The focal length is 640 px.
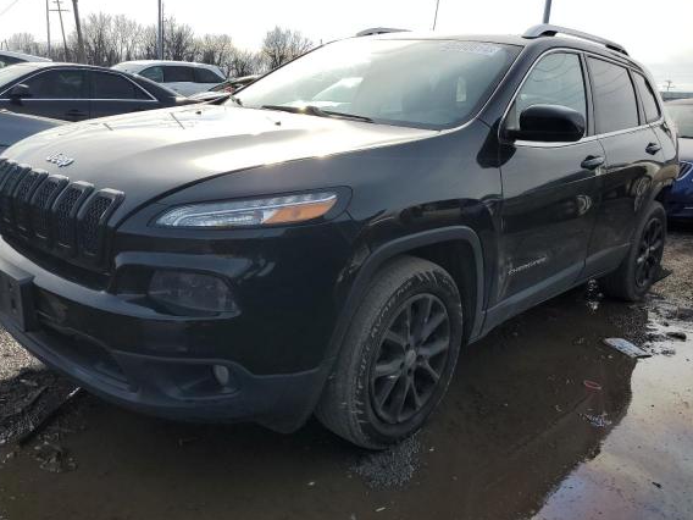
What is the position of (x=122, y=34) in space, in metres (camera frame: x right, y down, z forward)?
(-23.91, -24.03, 67.88)

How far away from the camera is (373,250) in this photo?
2214mm

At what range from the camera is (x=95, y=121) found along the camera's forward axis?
9.74ft

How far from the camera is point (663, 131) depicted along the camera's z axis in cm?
470

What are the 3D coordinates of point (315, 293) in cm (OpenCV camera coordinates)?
(-10, 11, 205)

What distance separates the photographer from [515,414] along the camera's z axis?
309 cm

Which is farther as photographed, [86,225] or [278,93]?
[278,93]

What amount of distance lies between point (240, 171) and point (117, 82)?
659 centimetres

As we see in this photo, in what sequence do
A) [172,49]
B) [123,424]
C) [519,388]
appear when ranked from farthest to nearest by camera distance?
1. [172,49]
2. [519,388]
3. [123,424]

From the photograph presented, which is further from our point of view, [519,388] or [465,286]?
[519,388]

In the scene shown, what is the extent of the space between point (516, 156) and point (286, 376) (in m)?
1.51

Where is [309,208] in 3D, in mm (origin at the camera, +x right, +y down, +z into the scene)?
(-119, -166, 2046)

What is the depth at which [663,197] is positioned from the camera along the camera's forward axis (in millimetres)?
4878

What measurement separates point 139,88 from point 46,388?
588 centimetres

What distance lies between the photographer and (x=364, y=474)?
250cm

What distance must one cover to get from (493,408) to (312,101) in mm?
1770

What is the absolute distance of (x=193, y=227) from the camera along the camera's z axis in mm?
1945

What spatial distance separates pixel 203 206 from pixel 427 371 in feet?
4.07

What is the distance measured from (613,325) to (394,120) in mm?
2469

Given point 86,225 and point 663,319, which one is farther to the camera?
point 663,319

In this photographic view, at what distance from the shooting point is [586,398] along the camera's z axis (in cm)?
334

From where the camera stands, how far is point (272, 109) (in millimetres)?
3259

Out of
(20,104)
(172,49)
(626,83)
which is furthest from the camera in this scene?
(172,49)
